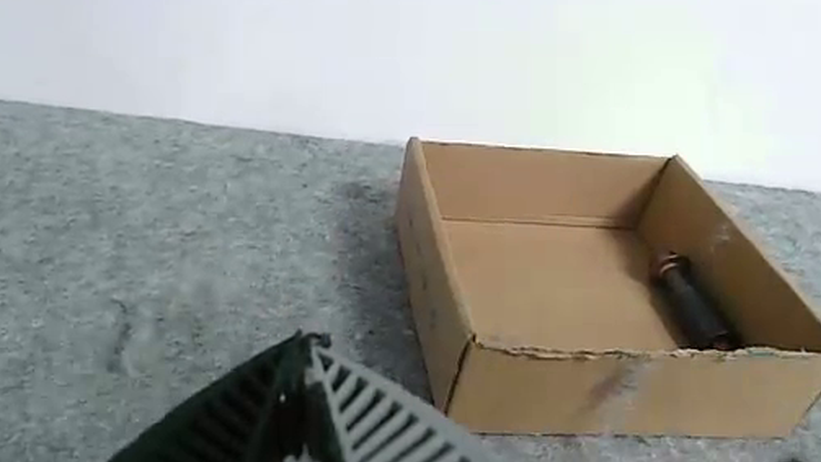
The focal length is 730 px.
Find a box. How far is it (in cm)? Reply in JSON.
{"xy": [593, 389], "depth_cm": 27.3}
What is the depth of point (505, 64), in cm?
44.7
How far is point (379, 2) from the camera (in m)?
0.428
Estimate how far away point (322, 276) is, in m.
0.356
